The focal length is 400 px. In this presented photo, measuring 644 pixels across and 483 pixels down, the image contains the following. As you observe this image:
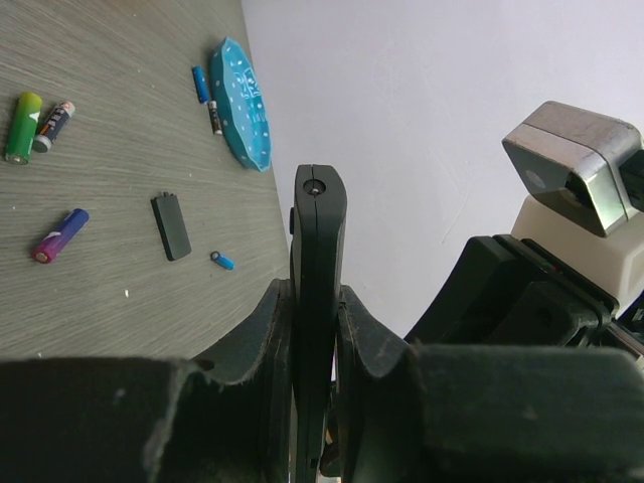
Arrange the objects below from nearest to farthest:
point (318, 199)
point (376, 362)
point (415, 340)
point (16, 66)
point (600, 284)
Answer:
1. point (376, 362)
2. point (318, 199)
3. point (600, 284)
4. point (415, 340)
5. point (16, 66)

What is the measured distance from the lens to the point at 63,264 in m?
0.228

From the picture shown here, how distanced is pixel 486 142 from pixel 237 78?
481mm

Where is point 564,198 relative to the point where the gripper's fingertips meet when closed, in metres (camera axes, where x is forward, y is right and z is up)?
(0.000, 0.095, 0.035)

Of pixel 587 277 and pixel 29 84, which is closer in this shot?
pixel 587 277

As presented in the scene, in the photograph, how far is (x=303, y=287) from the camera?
10.0 centimetres

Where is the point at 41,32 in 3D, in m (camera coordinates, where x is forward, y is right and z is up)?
(0.243, -0.175, 0.131)

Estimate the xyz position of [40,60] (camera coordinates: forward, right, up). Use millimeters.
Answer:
(238, -172, 112)

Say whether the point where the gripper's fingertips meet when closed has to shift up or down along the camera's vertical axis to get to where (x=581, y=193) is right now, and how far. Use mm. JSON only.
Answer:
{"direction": "up", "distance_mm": 35}

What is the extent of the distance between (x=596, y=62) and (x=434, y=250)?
1.518 ft

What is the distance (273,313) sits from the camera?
107mm

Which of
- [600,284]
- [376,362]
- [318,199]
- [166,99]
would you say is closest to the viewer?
[376,362]

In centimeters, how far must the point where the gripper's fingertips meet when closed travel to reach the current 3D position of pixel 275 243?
56.0

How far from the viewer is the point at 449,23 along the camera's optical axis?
2.498 feet

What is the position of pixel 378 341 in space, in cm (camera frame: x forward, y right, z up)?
(8.7, 1.2, -2.2)

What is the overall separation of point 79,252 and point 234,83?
0.439m

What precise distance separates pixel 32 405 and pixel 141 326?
284 millimetres

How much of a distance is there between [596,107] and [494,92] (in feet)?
0.626

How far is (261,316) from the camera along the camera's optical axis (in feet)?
0.341

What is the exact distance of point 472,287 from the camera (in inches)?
6.73

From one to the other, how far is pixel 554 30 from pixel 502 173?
0.930 feet

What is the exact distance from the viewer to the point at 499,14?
75.0 cm

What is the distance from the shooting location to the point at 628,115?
738 millimetres

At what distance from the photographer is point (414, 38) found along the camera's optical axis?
2.527 ft

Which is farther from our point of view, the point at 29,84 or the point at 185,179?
the point at 185,179

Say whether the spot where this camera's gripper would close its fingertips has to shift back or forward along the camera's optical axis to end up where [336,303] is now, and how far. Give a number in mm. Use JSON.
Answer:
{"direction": "back", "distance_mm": 45}

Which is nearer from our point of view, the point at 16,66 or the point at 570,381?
the point at 570,381
